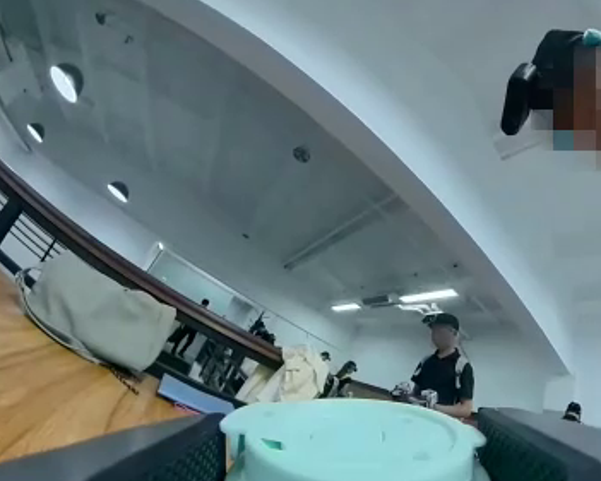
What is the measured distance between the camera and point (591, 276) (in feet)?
6.617

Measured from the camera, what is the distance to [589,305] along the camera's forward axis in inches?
83.92

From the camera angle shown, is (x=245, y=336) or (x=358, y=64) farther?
(x=358, y=64)

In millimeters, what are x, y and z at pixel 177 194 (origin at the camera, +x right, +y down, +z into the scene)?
(-2555, -993, 5400)

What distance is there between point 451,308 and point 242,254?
14.276ft

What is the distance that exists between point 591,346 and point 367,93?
13.164 feet

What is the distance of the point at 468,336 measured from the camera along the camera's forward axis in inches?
154.82

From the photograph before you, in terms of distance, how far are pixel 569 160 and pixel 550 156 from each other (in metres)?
0.181

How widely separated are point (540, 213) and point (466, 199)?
1470 millimetres

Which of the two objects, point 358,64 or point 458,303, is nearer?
point 358,64

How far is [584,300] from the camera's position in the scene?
2.212 meters

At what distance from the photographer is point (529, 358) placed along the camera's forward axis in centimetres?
263.7

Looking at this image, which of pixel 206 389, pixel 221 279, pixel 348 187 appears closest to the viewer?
pixel 206 389

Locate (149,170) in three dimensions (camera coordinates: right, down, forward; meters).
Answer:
(-3.140, -1.509, 5.286)

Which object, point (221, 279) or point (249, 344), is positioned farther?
point (221, 279)

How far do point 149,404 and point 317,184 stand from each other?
3.565 metres

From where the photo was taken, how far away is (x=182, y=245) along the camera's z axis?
5.242 meters

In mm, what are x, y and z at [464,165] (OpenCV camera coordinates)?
(1207, -624, 1709)

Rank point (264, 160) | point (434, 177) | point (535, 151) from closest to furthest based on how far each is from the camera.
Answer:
1. point (434, 177)
2. point (535, 151)
3. point (264, 160)

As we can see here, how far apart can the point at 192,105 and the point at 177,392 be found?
13.756ft

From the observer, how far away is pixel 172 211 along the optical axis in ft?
17.377

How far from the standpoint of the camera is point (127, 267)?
2.548 ft

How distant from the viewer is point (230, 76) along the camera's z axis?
3.060m
